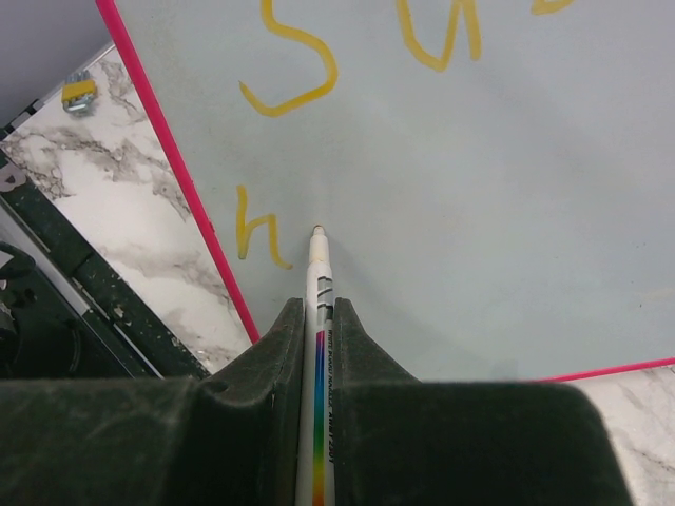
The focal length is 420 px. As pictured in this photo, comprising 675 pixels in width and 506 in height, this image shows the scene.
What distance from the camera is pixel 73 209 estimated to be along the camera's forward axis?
376mm

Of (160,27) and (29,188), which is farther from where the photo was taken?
(29,188)

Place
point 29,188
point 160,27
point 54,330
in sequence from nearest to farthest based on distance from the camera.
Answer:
point 160,27, point 54,330, point 29,188

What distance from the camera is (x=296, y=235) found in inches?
7.36

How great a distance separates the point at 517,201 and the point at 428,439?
173mm

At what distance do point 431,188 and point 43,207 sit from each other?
1.302 ft

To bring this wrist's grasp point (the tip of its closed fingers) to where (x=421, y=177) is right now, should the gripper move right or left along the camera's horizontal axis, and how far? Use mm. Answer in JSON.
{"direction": "right", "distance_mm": 40}

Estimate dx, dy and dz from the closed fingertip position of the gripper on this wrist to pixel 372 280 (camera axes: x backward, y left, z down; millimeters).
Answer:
(-56, -22, -7)

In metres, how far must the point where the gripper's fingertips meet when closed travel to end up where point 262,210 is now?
0.06

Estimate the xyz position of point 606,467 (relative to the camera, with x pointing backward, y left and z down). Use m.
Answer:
(-0.031, -0.020, 0.016)

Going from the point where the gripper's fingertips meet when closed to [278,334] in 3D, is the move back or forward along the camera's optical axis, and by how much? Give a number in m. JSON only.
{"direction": "back", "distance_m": 0.040}

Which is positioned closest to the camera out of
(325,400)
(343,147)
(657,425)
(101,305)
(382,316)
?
(325,400)

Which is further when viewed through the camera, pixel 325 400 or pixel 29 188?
pixel 29 188

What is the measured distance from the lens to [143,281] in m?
0.34

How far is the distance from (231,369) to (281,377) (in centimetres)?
1.2

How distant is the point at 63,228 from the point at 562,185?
414 millimetres

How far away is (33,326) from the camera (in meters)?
0.29

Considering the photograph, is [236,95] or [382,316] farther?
[382,316]

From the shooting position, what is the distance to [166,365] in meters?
0.33

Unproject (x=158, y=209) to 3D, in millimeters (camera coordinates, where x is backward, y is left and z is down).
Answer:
(-365, 161, -41)

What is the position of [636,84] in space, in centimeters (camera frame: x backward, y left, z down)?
(-15.7, -11.4, -6.6)

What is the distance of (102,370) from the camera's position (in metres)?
0.32

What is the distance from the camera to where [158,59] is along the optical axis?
14.1 centimetres

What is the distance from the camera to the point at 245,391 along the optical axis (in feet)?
0.23

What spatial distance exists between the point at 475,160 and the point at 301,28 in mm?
85

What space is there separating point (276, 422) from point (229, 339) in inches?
10.11

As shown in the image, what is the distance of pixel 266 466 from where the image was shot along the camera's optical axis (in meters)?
0.06
